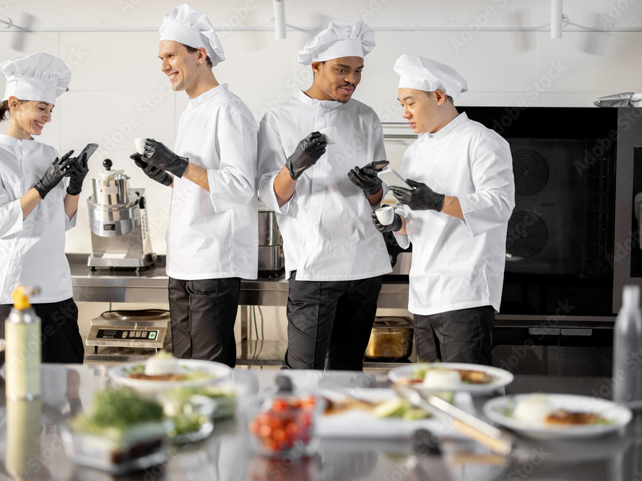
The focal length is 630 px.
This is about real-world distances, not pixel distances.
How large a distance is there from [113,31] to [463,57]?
180 cm

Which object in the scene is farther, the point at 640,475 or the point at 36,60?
the point at 36,60

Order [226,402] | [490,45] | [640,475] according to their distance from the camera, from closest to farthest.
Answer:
[640,475] → [226,402] → [490,45]

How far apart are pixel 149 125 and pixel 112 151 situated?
0.24 meters

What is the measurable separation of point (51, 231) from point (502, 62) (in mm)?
2242

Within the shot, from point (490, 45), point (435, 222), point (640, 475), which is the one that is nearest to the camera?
point (640, 475)

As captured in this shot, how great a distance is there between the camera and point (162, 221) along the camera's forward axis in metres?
3.34

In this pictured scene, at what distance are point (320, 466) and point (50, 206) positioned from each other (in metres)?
1.65

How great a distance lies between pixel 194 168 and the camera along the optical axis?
2.08 metres

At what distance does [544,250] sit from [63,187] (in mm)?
1904

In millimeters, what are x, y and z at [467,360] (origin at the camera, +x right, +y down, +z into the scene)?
(425, 350, 1834)

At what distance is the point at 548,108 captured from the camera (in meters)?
2.56

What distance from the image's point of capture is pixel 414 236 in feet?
6.62

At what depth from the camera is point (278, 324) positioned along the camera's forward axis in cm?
334

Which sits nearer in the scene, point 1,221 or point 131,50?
point 1,221

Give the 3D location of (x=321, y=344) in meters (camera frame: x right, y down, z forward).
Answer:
(0.00, 0.35, 2.11)

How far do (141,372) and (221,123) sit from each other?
1.09 metres

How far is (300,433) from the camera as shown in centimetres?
94

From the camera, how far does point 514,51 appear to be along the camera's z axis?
3.15 metres

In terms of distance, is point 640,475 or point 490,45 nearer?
point 640,475

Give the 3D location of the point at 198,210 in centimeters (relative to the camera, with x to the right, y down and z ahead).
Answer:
(-41, -10, 215)

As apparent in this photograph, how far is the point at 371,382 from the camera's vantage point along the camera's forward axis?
1.29 m

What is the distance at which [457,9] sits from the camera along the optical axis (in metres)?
3.16
